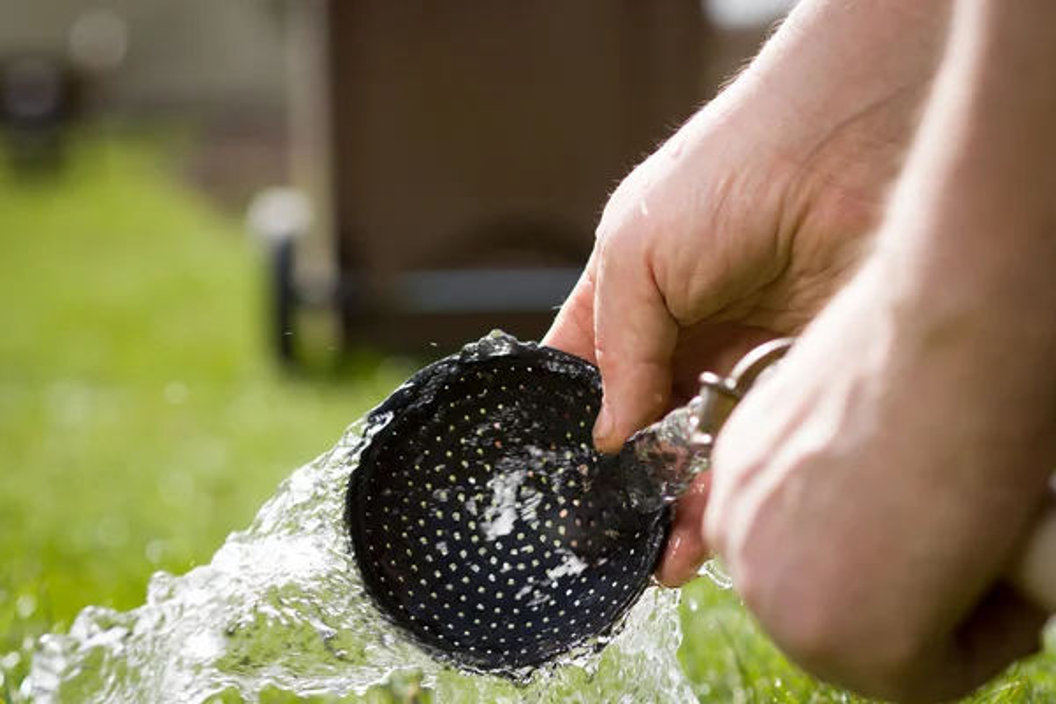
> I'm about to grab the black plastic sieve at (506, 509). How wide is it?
8.7 cm
